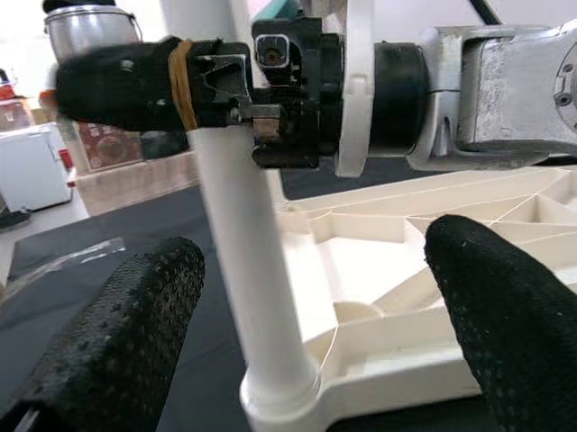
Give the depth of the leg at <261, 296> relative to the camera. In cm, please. 20.2 centimeters
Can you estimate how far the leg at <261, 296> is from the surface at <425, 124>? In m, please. 0.123 meters
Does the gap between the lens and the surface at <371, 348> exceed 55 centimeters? No
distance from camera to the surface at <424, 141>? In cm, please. 13.4 centimeters
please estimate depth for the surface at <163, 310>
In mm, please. 74 millimeters
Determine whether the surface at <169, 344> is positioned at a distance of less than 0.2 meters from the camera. Yes
